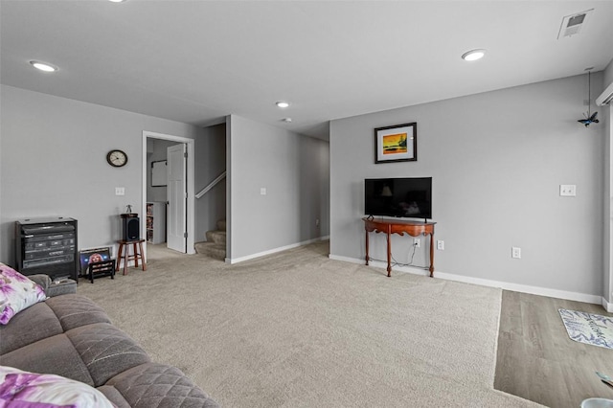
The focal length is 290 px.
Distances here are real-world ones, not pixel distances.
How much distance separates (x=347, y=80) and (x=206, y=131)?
338 cm

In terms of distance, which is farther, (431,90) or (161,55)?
(431,90)

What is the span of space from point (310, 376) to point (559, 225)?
10.4 feet

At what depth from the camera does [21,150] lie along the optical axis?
135 inches

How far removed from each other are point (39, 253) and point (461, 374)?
14.0 feet

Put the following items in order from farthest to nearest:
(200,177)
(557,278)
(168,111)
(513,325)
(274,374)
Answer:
(200,177) → (168,111) → (557,278) → (513,325) → (274,374)

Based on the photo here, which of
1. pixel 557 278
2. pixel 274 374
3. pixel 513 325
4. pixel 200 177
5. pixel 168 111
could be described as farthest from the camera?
pixel 200 177

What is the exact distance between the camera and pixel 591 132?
300 cm

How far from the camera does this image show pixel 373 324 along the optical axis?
2.52 m

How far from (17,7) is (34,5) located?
0.13 m

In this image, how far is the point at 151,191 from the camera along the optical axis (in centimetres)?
693

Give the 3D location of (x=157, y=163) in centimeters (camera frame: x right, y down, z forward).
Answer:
(-345, -94, 675)

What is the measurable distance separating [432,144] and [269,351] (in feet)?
10.8

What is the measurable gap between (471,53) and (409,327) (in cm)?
244

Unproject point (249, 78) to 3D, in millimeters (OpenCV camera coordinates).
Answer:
(-609, -1346, 3113)

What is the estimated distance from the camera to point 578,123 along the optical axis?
10.0ft

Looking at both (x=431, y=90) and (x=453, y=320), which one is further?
(x=431, y=90)

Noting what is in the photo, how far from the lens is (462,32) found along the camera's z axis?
7.34 feet

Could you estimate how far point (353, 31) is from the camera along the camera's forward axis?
2.23m

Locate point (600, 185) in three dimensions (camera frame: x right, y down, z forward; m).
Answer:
(2.99, -0.19, 2.96)

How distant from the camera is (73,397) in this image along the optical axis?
55 cm

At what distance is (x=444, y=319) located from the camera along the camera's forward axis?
103 inches

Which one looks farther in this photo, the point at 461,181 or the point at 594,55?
the point at 461,181
